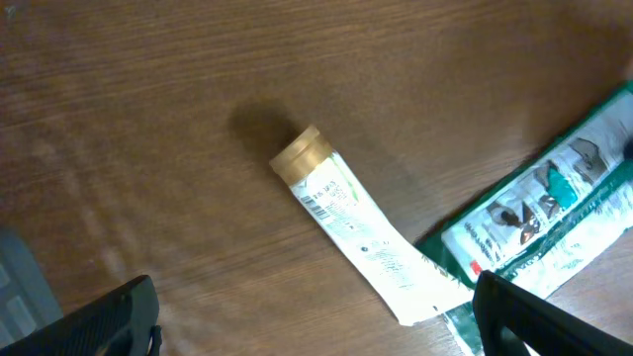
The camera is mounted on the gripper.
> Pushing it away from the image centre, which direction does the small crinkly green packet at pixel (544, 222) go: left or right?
right
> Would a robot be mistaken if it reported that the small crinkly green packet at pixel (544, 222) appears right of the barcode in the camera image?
no
